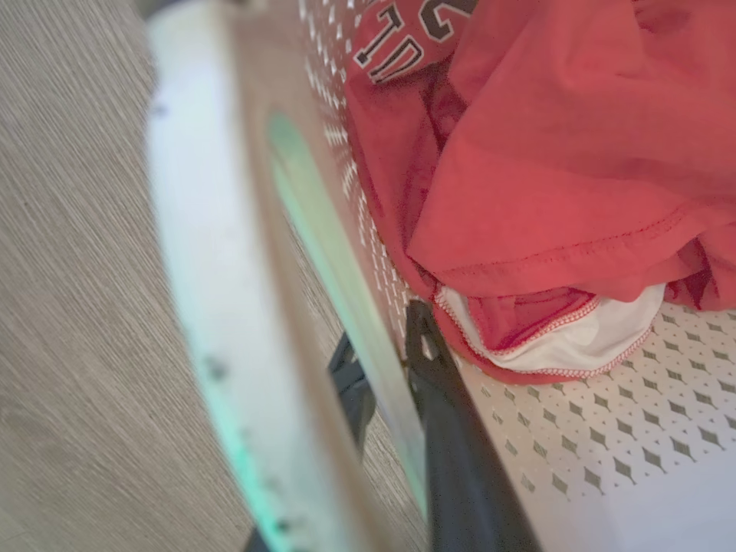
When point (202,510) and point (579,192) are compared by camera distance, the farther is point (202,510).
distance from point (202,510) to point (701,19) is roughly 37.8 cm
Point (701,19) sits 9.8 cm from the camera.
The camera sees point (403,90) at a depth of 14.1 cm.
The depth of point (412,73) is 13.8 cm.
The range from the camera to point (135,271) is 22.6 cm.
Seen from the camera, point (444,258) lies at a depth of 13.8 cm.
